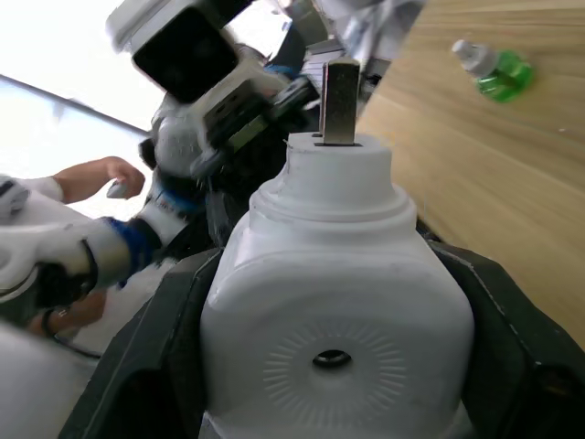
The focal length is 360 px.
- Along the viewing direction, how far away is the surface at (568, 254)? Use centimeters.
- 26.1 centimeters
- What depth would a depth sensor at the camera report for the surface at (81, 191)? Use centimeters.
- 89.2 centimeters
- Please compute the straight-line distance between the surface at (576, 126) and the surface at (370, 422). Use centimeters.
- 32.3 centimeters
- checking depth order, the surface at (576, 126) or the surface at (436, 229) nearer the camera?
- the surface at (576, 126)
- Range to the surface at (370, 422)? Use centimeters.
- 7.9 centimeters
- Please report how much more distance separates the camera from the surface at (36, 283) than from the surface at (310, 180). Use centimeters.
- 19.2 centimeters
